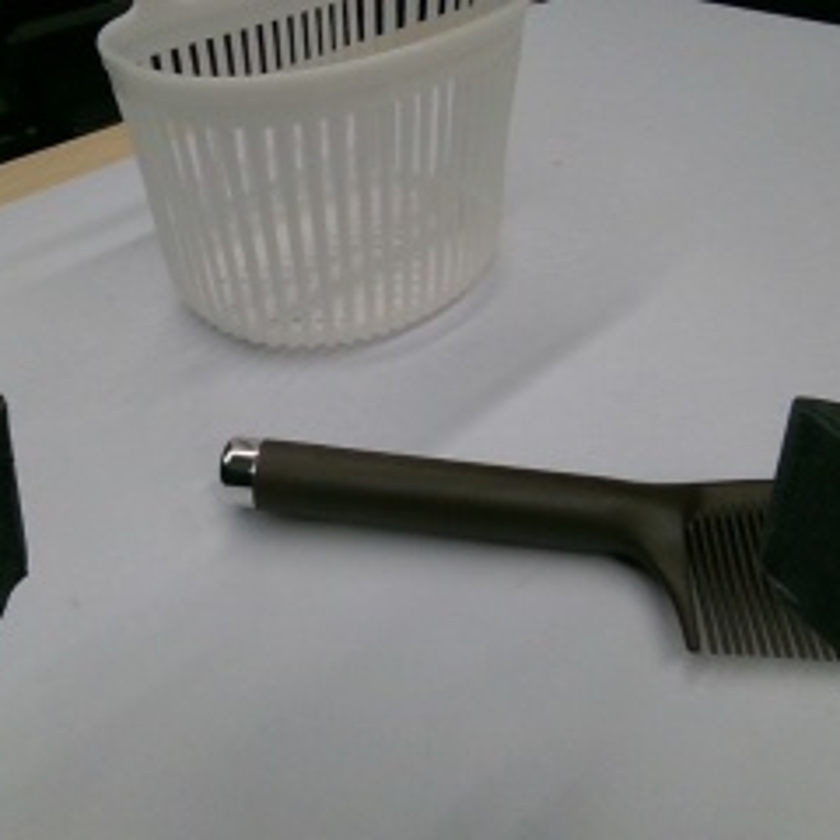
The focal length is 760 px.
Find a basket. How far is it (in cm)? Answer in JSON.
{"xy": [316, 110], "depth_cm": 19.4}
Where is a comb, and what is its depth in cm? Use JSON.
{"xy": [680, 530], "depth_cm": 18.3}
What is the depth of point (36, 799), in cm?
15.3
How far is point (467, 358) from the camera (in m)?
0.25
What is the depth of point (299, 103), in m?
0.19
